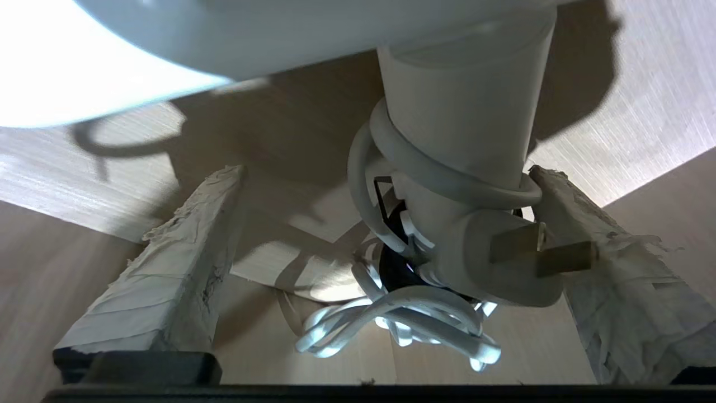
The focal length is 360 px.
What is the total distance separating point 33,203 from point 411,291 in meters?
0.14

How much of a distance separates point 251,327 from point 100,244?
73 mm

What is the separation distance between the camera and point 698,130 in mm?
141

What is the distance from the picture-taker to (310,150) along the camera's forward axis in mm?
127

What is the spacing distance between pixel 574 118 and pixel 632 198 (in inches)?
2.40

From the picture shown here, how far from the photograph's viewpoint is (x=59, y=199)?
5.17 inches

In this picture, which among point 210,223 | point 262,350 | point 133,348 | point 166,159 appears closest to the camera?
point 133,348

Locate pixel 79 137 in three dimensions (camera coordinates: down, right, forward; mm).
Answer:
(-20, -89, 113)

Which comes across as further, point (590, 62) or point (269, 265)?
point (269, 265)

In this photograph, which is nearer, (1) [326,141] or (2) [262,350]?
(1) [326,141]

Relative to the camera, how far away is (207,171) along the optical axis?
0.13 m

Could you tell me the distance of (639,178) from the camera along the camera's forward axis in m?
0.16

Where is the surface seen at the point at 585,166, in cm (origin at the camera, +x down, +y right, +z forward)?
(-1.5, 9.6, 15.2)

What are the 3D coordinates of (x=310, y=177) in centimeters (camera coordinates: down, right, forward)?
(-0.9, -1.9, 13.7)

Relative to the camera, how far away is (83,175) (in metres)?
0.12

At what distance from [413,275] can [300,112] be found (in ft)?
0.21

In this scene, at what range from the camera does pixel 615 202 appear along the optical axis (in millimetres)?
167

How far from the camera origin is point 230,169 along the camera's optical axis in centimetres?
11.5

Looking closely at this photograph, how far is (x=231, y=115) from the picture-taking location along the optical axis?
0.373 ft

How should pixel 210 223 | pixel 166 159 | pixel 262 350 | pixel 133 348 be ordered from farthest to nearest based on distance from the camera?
pixel 262 350 > pixel 166 159 > pixel 210 223 > pixel 133 348

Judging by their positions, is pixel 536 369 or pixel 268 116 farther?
pixel 536 369

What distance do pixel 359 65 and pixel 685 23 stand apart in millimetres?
100
